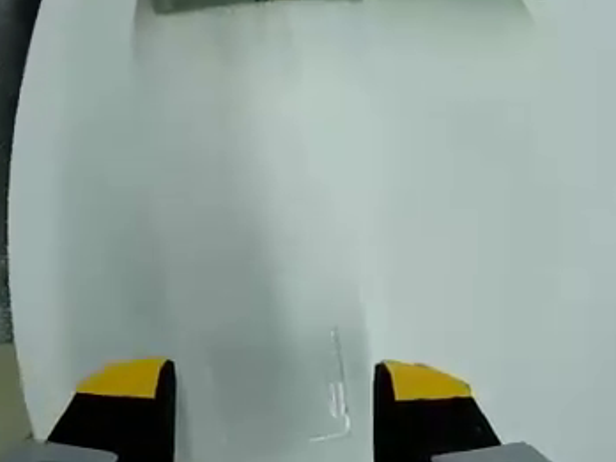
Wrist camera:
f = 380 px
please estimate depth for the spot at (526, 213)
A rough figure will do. It's 0.16 m away.
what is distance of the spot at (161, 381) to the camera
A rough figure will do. The depth is 0.09 m.
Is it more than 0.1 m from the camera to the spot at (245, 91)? yes
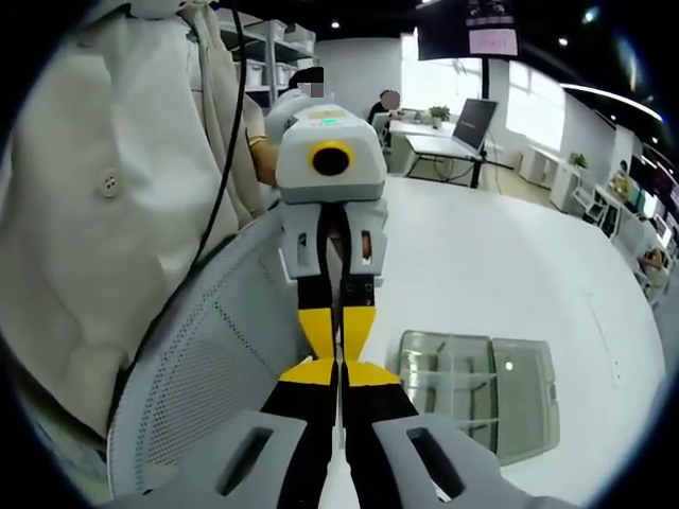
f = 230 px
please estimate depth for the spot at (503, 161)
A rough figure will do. It's 3.40 m away.
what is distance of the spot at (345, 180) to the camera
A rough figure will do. The depth is 0.14 m.
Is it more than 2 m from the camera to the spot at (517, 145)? yes
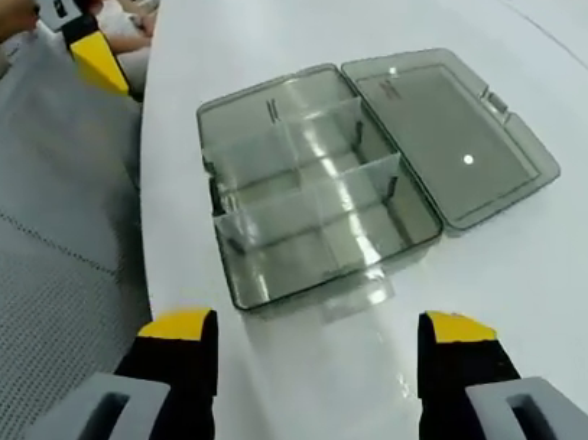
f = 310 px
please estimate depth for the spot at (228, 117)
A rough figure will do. It's 0.23 m away.
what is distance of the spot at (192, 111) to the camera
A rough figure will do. The depth is 0.29 m.
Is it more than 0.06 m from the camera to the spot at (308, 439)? yes
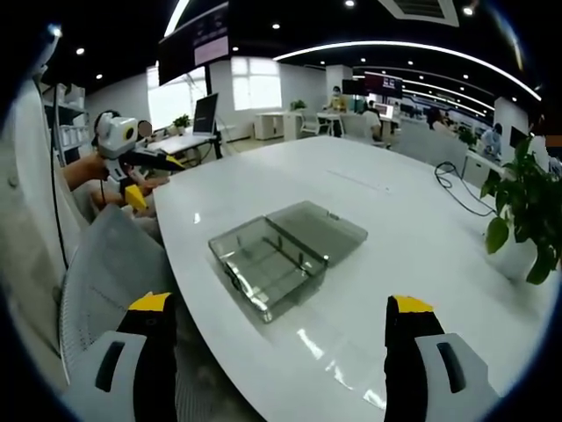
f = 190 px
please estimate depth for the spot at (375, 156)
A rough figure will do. It's 0.83 m away.
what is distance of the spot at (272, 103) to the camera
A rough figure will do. The depth is 4.75 m.
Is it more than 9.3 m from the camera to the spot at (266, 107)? no
